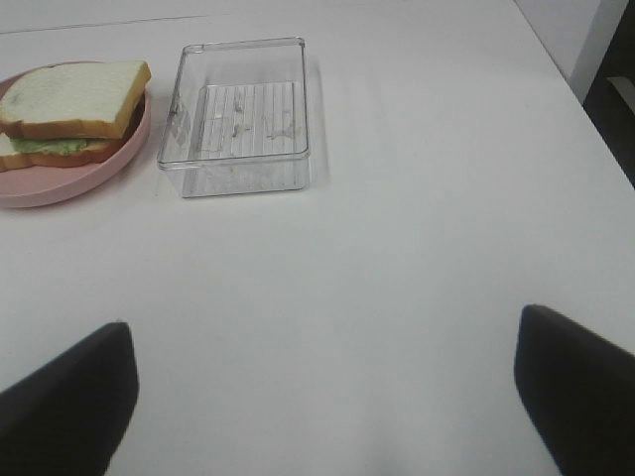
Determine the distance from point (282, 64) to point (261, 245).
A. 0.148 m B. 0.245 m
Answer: B.
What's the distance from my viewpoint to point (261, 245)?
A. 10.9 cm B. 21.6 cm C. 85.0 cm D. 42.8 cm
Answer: D.
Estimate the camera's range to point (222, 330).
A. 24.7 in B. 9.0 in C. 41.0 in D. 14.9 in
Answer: D.
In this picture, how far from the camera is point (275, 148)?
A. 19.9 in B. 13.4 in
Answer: A.
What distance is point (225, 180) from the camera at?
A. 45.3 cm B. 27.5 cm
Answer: A.
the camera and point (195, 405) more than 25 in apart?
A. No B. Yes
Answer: A.
